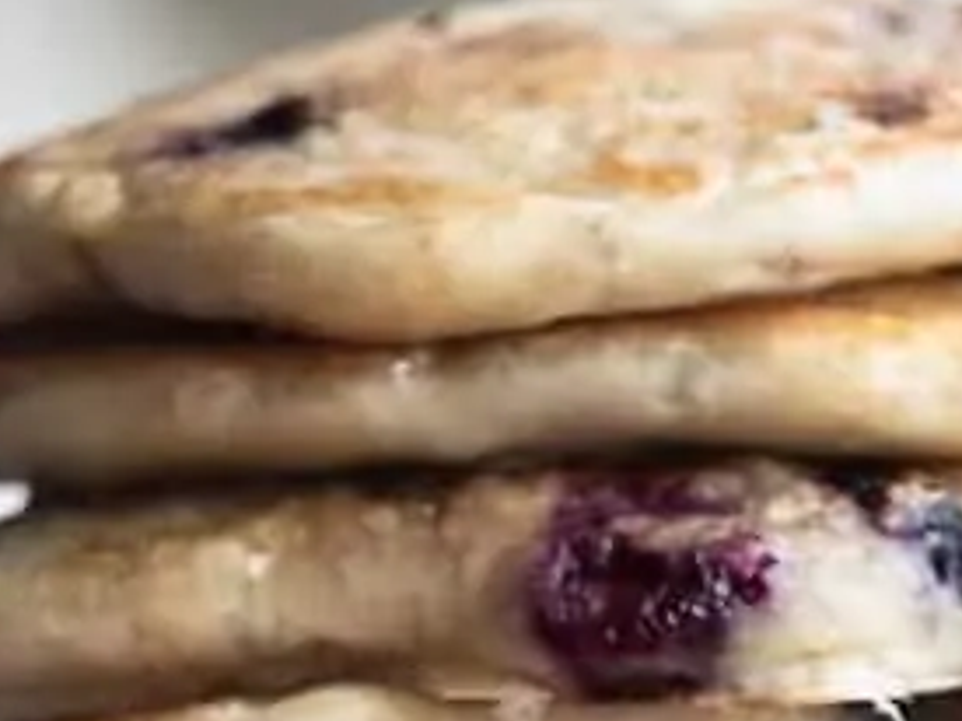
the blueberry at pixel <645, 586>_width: 1.5 cm
